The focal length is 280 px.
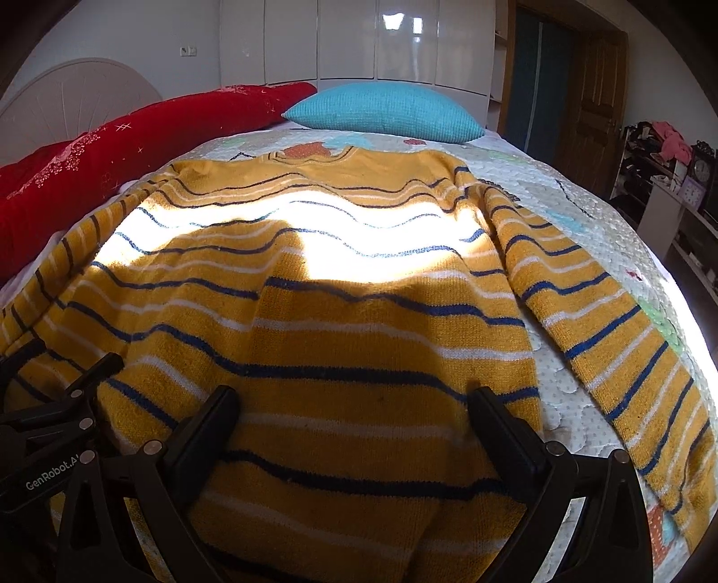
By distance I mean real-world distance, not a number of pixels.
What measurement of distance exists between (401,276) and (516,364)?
0.072 meters

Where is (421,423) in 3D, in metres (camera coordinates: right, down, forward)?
(0.023, 0.038, 0.085)

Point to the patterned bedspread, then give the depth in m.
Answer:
(583, 215), 0.270 m

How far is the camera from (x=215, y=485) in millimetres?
72

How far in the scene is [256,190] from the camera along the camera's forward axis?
24.6cm

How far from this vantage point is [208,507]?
0.065 meters

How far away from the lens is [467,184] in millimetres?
240

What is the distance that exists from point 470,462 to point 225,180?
14.47 inches

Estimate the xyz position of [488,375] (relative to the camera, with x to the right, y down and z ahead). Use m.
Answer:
(0.057, 0.028, 0.106)

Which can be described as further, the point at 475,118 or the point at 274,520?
the point at 475,118

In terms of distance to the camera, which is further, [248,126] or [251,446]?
[248,126]

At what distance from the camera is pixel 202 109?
48.0cm

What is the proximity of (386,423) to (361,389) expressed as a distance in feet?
0.052

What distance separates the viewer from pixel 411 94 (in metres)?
0.446

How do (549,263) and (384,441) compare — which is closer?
(384,441)

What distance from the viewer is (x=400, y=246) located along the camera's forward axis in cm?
16.0

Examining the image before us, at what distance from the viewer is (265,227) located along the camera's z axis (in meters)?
0.184

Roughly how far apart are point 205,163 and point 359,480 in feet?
1.424
